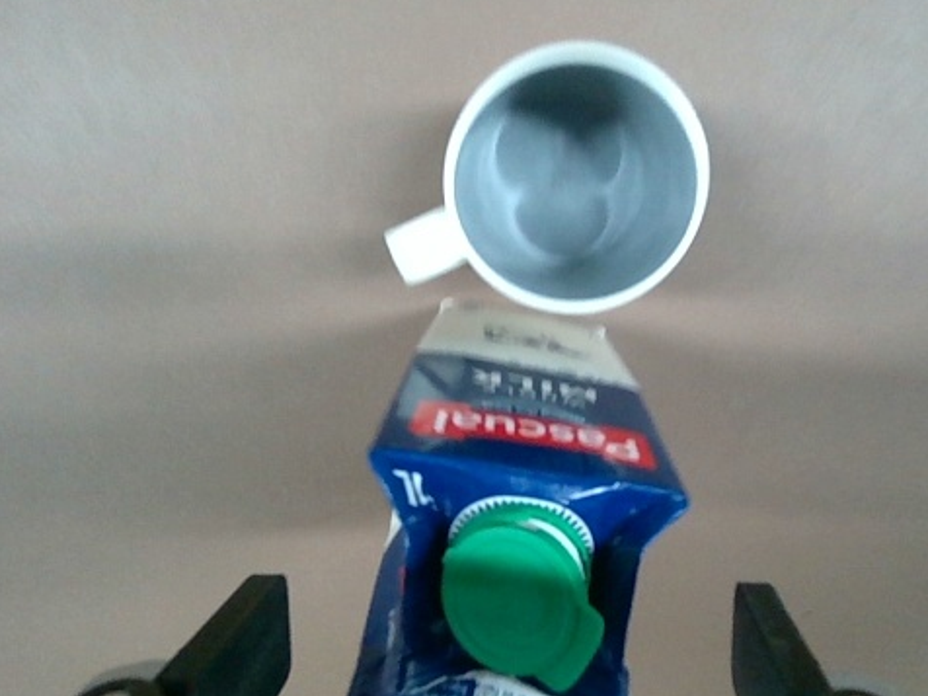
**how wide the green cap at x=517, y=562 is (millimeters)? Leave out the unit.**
30

